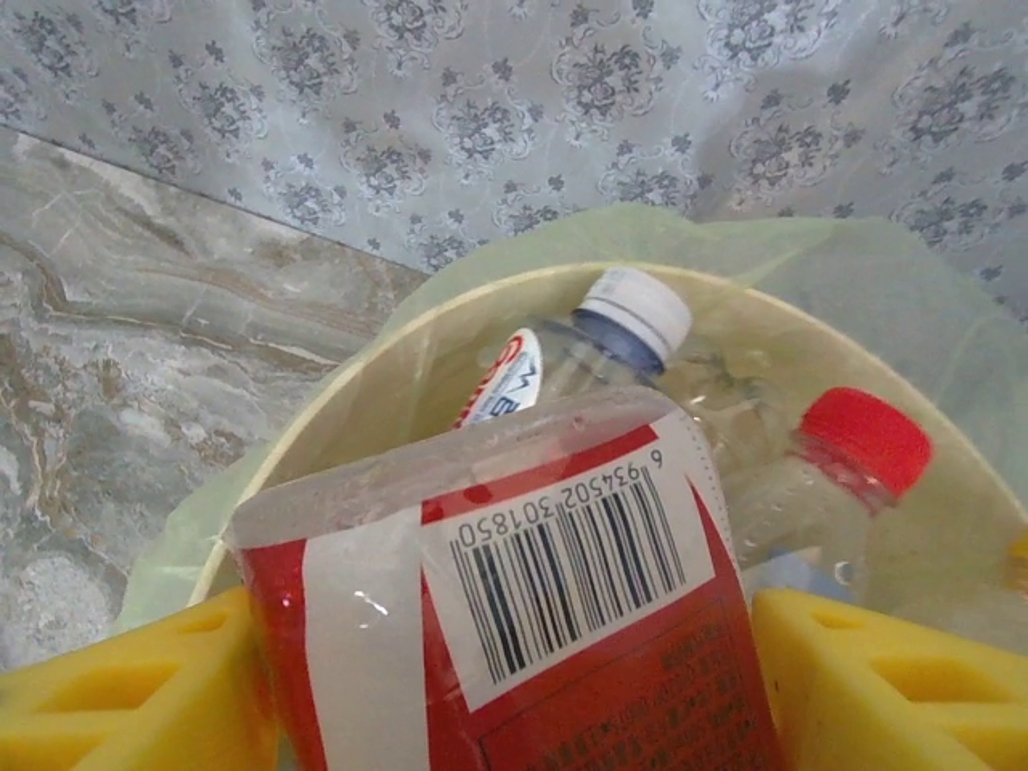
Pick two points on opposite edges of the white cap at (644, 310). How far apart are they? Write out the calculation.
Actual size ≈ 2.7 cm
Endpoints: (598, 281), (685, 337)
Apparent size = √((685 - 598)² + (337 - 281)²) = 103 px
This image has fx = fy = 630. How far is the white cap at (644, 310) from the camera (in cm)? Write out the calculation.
Depth = focal length × actual size / apparent size = 630 × 2.7 / 103 = 16.5 cm
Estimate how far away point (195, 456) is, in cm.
42.2
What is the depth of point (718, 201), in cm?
41.4
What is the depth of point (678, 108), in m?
0.362
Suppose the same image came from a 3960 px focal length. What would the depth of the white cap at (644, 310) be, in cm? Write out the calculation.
Depth = focal length × actual size / apparent size = 3960 × 2.7 / 103 = 103.8 cm
